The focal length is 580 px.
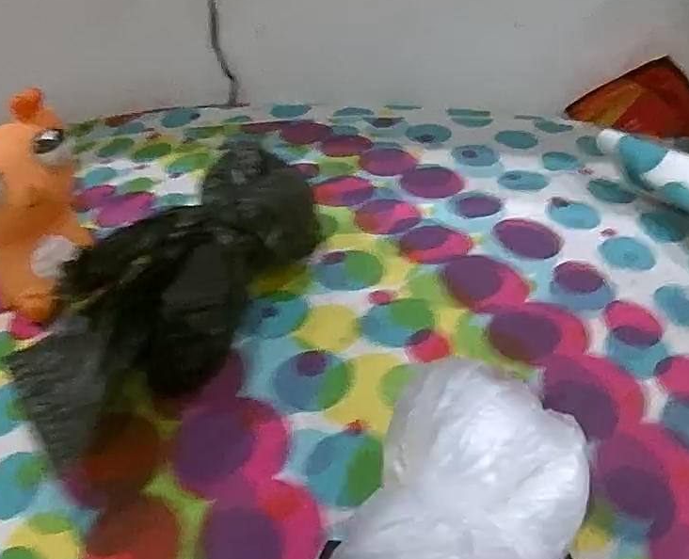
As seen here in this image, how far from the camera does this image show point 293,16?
32.2 cm

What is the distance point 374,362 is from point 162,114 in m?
0.26

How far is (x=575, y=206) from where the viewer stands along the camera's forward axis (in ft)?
0.80

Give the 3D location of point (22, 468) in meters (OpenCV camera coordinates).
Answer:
(-0.103, 0.051, 0.153)

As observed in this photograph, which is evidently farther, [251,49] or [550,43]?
[251,49]

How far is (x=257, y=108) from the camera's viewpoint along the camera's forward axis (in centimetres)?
35.1

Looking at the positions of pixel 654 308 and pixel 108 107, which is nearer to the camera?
pixel 654 308

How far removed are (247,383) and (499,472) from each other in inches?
3.77

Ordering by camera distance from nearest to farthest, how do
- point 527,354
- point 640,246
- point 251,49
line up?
1. point 527,354
2. point 640,246
3. point 251,49

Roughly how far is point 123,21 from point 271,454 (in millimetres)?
310

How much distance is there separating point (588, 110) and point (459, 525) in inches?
11.94

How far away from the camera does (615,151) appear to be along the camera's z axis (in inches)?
9.46

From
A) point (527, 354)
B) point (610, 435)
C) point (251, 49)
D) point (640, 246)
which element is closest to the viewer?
point (610, 435)

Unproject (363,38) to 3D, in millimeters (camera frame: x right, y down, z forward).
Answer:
(6, -145, 324)

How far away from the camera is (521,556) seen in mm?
84

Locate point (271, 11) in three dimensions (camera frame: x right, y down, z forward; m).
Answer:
(-0.048, -0.162, 0.321)

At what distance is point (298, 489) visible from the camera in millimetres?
141

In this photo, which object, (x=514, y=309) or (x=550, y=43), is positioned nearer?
(x=514, y=309)

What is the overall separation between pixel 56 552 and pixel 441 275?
156 mm

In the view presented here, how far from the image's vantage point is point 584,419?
0.496 ft

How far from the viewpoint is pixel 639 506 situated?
0.414ft

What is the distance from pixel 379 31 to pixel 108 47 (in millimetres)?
177

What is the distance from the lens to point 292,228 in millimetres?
196
